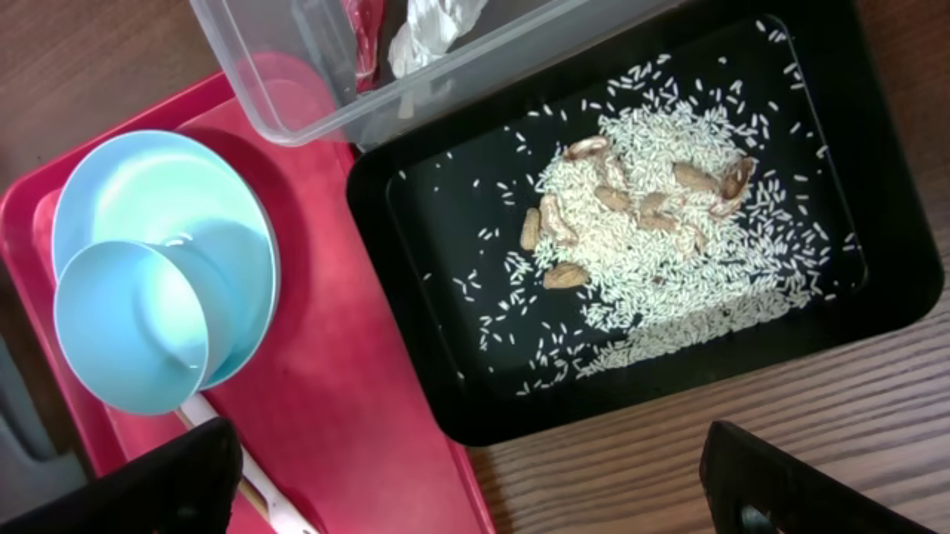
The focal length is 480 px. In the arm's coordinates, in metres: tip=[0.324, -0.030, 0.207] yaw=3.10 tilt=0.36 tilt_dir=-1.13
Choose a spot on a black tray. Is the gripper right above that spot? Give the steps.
Black tray: pixel (420, 223)
Where the gripper would land: (530, 284)
Offset right in the image ≈ -0.073 m
Offset up in the image ≈ 0.038 m
Image right, in the arm's axes = (cos(yaw), sin(yaw)) = (cos(3.10), sin(3.10)) = (-0.999, 0.042)
Image up, in the arm's axes = (-sin(yaw), cos(yaw)) = (-0.042, -0.999)
Move = offset right × image right + offset up × image up = -0.073 × (-0.999, 0.042) + 0.038 × (-0.042, -0.999) = (0.071, -0.041) m
Target = tip + move = (0.324, -0.030) + (0.071, -0.041) = (0.395, -0.071) m
Distance to move = √(0.071² + (-0.041)²) = 0.082 m
Lined up (within 0.02 m)? 0.082 ≥ 0.02, so no
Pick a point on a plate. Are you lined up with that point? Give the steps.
Plate: pixel (153, 192)
Where the gripper would land: (530, 284)
Offset right in the image ≈ -0.271 m
Offset up in the image ≈ 0.059 m
Image right, in the arm's axes = (cos(yaw), sin(yaw)) = (cos(3.10), sin(3.10)) = (-0.999, 0.042)
Image up, in the arm's axes = (-sin(yaw), cos(yaw)) = (-0.042, -0.999)
Move = offset right × image right + offset up × image up = -0.271 × (-0.999, 0.042) + 0.059 × (-0.042, -0.999) = (0.268, -0.070) m
Target = tip + move = (0.324, -0.030) + (0.268, -0.070) = (0.592, -0.100) m
Distance to move = √(0.268² + (-0.070)²) = 0.277 m
Lined up (within 0.02 m)? 0.277 ≥ 0.02, so no
